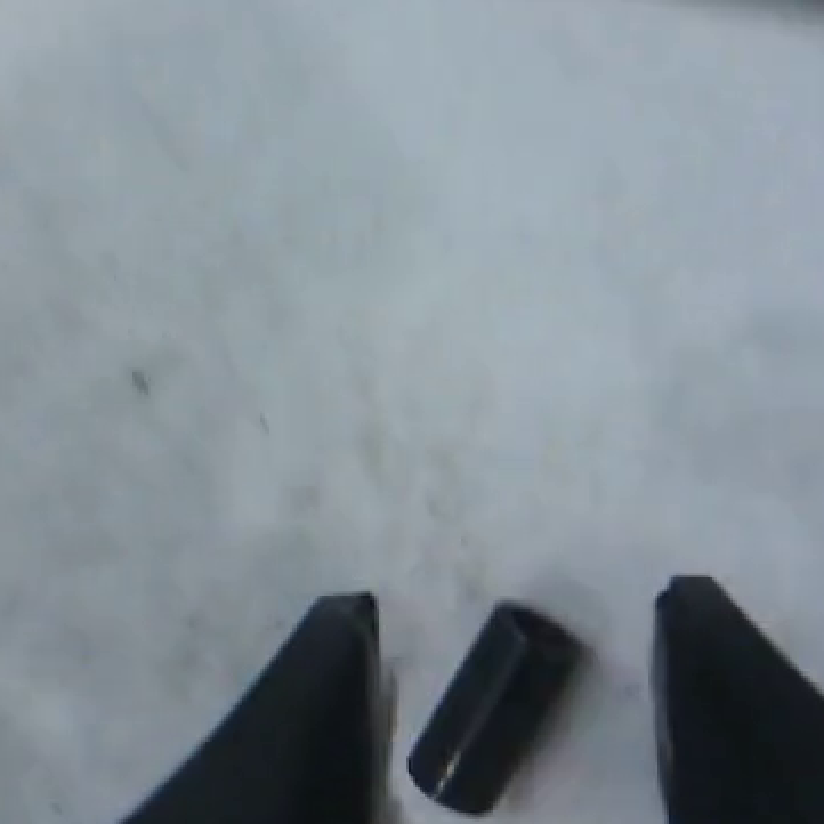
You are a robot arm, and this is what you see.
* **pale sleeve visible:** N
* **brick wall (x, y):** not visible
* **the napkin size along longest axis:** can't see any napkin
